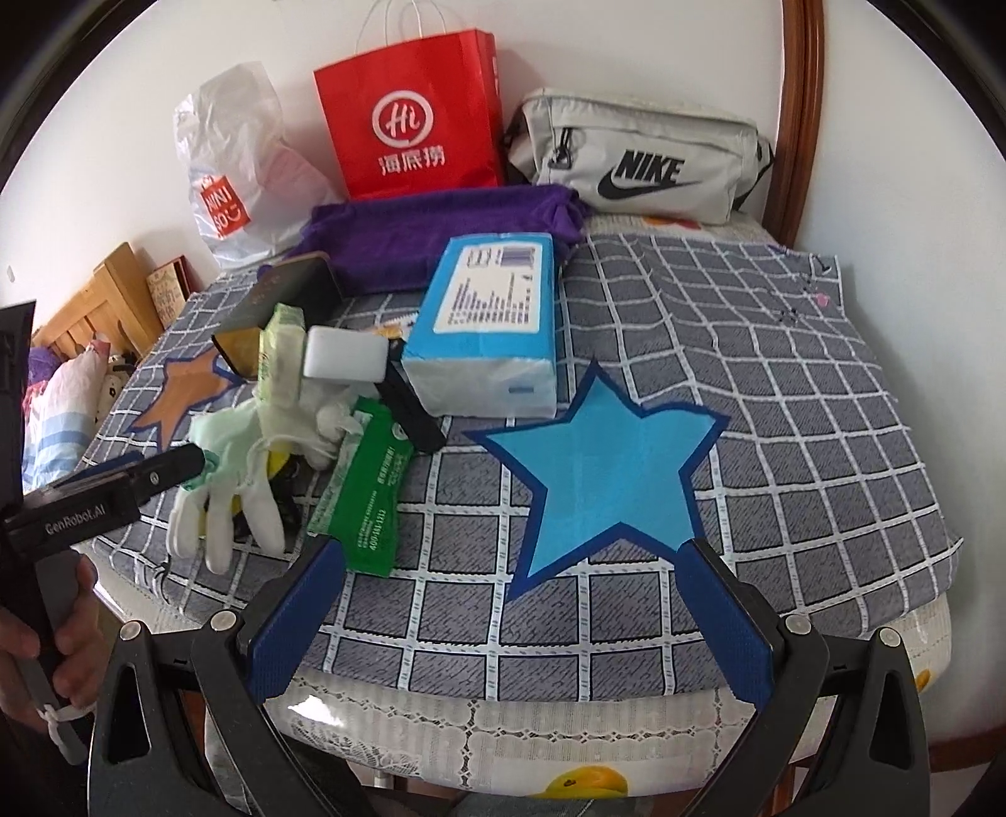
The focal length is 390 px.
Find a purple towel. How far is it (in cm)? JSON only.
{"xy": [382, 245], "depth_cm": 43.6}
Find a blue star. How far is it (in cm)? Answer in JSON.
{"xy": [605, 472], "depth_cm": 21.9}
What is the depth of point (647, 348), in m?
0.279
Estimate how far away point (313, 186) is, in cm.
43.6
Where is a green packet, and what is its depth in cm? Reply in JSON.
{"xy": [358, 506], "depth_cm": 20.6}
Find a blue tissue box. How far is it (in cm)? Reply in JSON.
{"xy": [480, 350], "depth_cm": 21.6}
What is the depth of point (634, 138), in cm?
37.3
